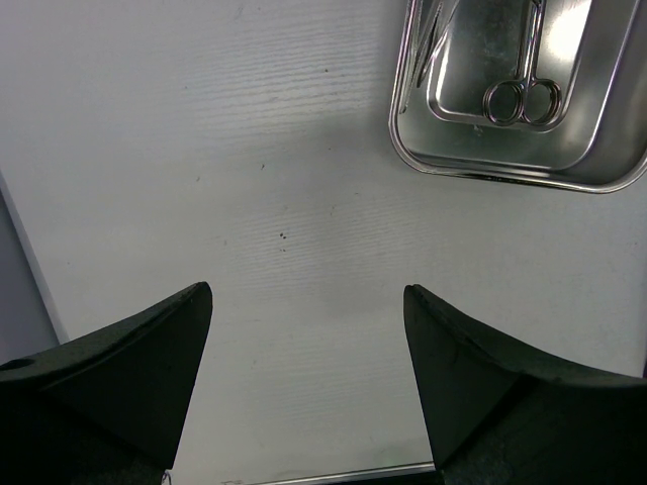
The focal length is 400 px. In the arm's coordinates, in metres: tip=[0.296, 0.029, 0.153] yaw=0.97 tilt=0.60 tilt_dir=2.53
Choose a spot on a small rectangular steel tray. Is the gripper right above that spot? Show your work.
Small rectangular steel tray: pixel (589, 151)
Going straight down, the gripper lands at: (316, 216)
Offset right in the image ~ 0.183 m
Offset up in the image ~ 0.046 m
Image right, in the arm's axes = (cos(yaw), sin(yaw)) = (cos(0.97), sin(0.97)) = (0.565, 0.825)
Image up, in the arm's axes = (-sin(yaw), cos(yaw)) = (-0.825, 0.565)
Move = offset right * image right + offset up * image up = 0.183 * (0.565, 0.825) + 0.046 * (-0.825, 0.565) = (0.065, 0.177) m
Goal = tip + move = (0.296, 0.029) + (0.065, 0.177) = (0.361, 0.206) m
Length of the move = sqrt(0.065**2 + 0.177**2) = 0.189 m
Lined up (within 0.02 m)? 0.189 >= 0.02, so no
